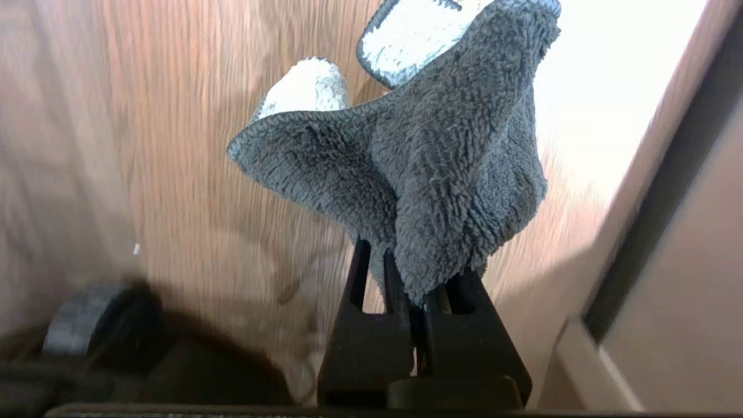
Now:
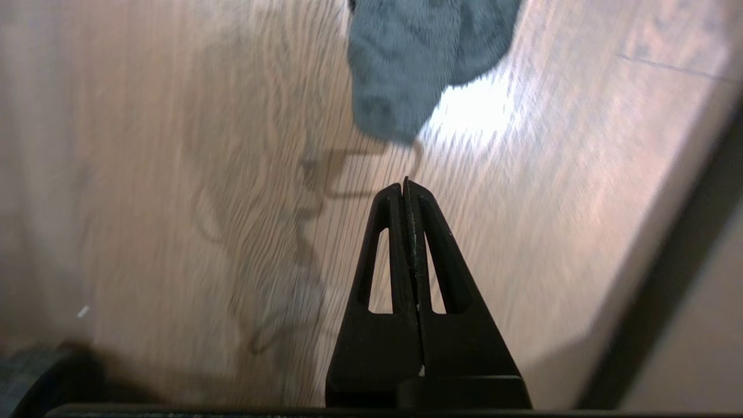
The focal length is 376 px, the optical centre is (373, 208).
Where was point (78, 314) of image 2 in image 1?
[133, 251]
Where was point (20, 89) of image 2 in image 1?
[58, 45]
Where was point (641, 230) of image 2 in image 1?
[644, 140]
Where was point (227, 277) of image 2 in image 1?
[259, 209]
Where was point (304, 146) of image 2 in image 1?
hidden
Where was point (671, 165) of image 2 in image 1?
[674, 72]
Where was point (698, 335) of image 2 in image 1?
[692, 229]
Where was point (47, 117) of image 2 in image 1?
[85, 70]
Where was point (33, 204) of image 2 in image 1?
[82, 153]
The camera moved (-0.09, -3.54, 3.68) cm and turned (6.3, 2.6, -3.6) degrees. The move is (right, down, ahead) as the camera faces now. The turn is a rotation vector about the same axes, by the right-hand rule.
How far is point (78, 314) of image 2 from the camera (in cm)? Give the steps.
Same point in image 1: (133, 251)
Lens distortion: small
Corrected for the turn = (133, 251) rotated by (-6.3, -2.6, 3.6) degrees = (100, 279)
Parallax in y = 279 − 314 = -35 px
Pixels from centre = 279 − 208 = 71 px
Depth = (focal length × move down − pixels from centre × move ahead) / parallax = (376 × (-3.54) − 71 × 3.68) / (-35) = (-1331.04 − 261.28) / (-35) = -1592.32 / (-35) = 45.5 cm
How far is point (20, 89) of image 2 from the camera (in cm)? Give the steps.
Same point in image 1: (58, 45)
Lens distortion: small
Corrected for the turn = (58, 45) rotated by (-6.3, -2.6, 3.6) degrees = (52, 67)
Parallax in x = 52 − 20 = 32 px
Pixels from centre = 52 − 373 = -321 px
Depth = (focal length × move right − pixels from centre × move ahead) / parallax = (376 × (-0.09) − (-321) × 3.68) / 32 = (-33.84 − (-1181.28)) / 32 = 1147.44 / 32 = 35.9 cm
